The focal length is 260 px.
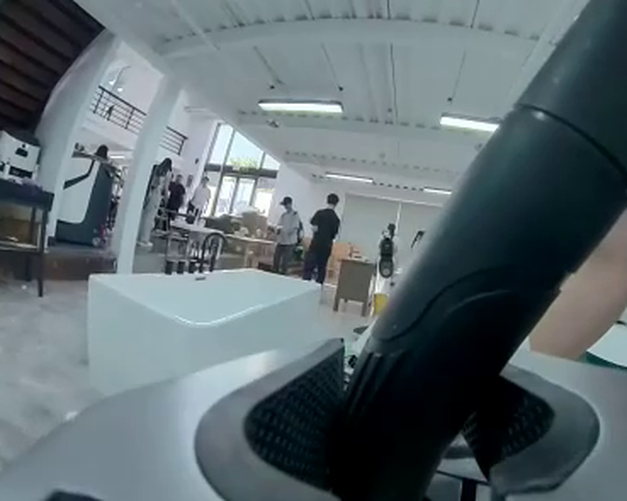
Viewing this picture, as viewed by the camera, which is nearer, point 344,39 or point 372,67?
point 344,39

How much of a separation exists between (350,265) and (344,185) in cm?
208.6

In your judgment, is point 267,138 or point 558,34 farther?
point 267,138

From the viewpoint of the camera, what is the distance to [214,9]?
1958 millimetres

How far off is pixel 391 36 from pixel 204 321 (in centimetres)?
233.0

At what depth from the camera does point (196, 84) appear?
3.273m

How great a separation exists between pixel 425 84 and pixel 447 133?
115.8 centimetres

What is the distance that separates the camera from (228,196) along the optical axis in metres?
5.410

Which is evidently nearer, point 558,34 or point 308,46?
point 558,34

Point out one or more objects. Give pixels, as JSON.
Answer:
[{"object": "tube", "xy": [568, 135]}]

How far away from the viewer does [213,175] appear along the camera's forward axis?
547.5cm

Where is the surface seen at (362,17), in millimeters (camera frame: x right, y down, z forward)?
(292, -2016, 1685)

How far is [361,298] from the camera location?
11.583ft

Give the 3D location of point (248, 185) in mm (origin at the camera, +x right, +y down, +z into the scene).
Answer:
(-1337, -1273, 5246)

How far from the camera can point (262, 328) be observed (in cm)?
135.5

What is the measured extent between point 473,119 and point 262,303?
274.4 cm

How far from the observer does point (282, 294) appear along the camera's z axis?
1.693 metres

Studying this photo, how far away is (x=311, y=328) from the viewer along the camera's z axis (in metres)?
2.096
